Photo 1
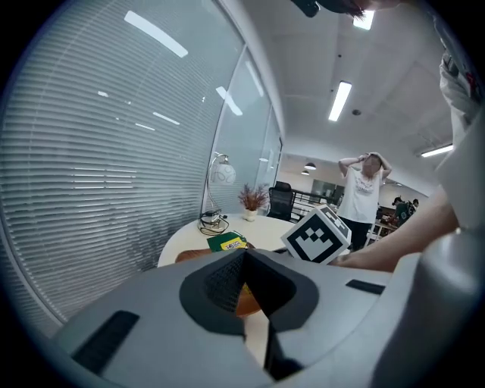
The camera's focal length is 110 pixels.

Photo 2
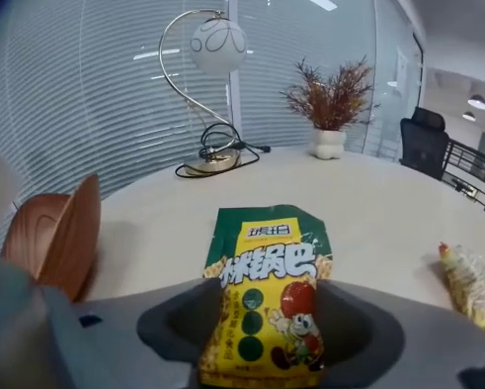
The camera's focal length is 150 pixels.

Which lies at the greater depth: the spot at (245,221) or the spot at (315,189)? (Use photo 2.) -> The spot at (315,189)
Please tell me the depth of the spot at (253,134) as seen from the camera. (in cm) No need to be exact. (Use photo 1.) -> 129 cm
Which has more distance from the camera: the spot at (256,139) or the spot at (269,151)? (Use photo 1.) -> The spot at (269,151)
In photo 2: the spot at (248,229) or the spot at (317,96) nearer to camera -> The spot at (248,229)
